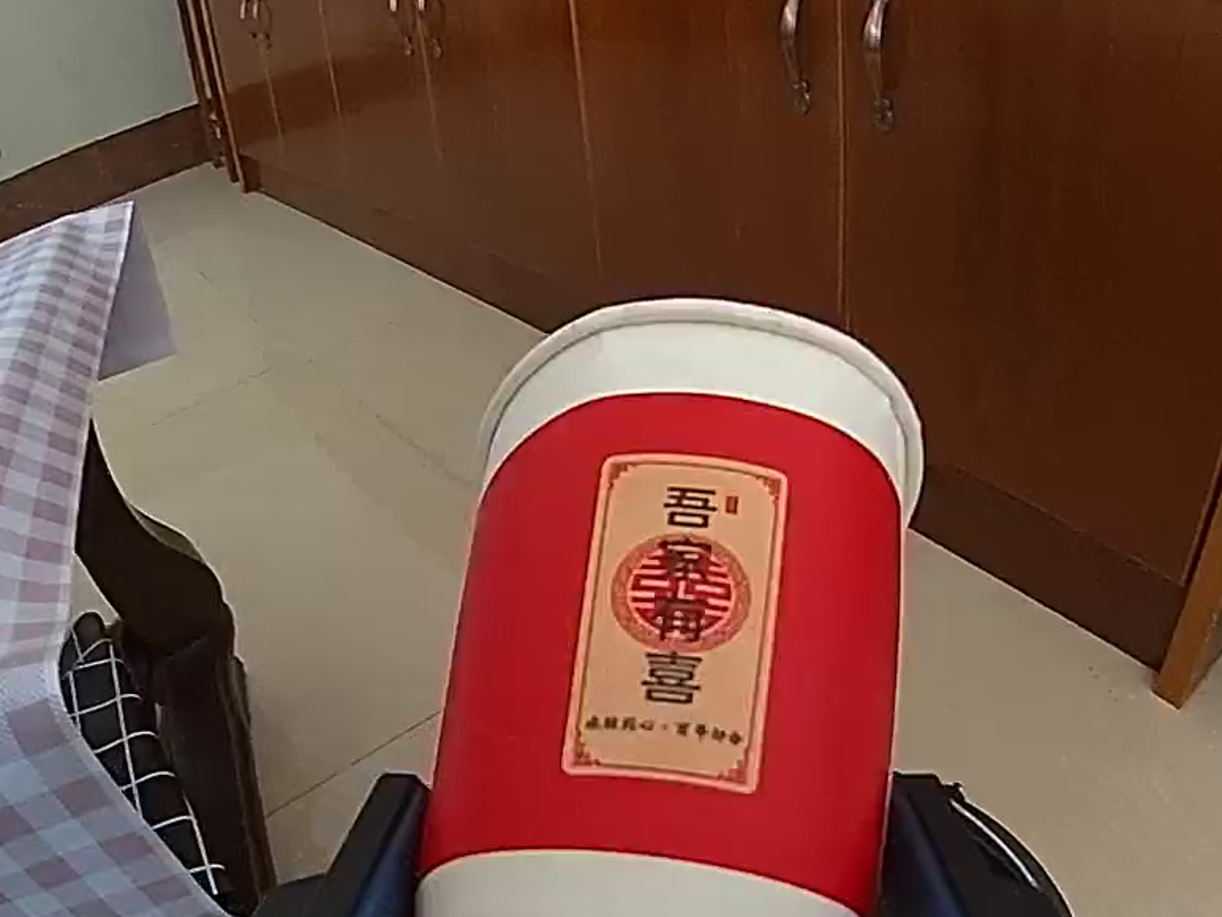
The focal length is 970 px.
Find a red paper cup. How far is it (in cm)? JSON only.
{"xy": [655, 819], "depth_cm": 8.9}
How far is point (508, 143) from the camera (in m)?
1.170
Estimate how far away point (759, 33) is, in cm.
77.2
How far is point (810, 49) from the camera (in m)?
0.738
